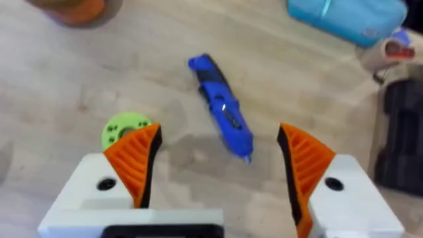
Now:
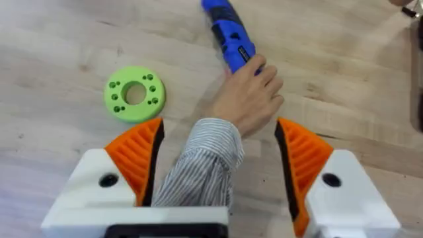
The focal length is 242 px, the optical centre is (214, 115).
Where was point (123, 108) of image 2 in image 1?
hidden
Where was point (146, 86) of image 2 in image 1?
hidden
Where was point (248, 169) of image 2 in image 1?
out of view
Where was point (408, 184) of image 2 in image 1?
out of view
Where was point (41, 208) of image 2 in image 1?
out of view
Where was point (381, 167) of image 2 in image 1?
out of view
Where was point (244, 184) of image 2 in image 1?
out of view
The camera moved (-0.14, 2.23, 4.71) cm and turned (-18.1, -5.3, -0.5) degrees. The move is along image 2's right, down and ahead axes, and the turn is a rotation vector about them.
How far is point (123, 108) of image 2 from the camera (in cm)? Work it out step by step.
Same point in image 1: hidden, so can't triangulate
Depth ≈ 37.9 cm
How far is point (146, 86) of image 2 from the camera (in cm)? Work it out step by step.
Same point in image 1: hidden, so can't triangulate
Depth ≈ 37.4 cm
